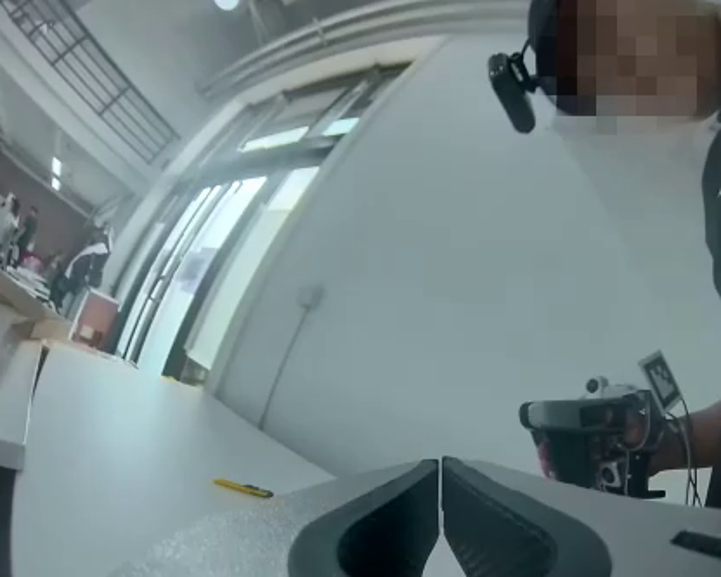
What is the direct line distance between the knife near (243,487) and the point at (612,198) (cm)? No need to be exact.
154 cm.
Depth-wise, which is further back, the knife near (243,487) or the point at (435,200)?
The point at (435,200).
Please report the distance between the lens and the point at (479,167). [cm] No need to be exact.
113 cm.
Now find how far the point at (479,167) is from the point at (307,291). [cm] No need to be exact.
98 cm.
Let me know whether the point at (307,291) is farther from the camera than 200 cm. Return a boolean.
False
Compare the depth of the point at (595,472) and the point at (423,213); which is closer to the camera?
The point at (595,472).
